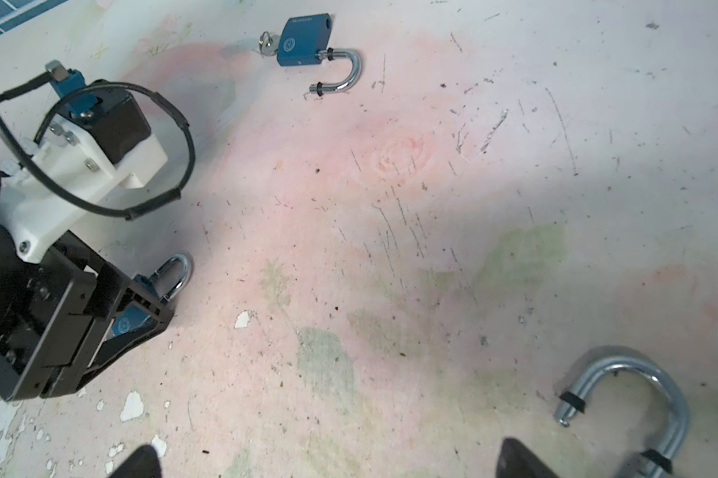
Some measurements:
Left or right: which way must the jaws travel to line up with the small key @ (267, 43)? left
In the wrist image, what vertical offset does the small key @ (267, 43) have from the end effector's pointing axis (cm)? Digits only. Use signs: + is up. +7.9
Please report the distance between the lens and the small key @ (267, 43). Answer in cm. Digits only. 32.1
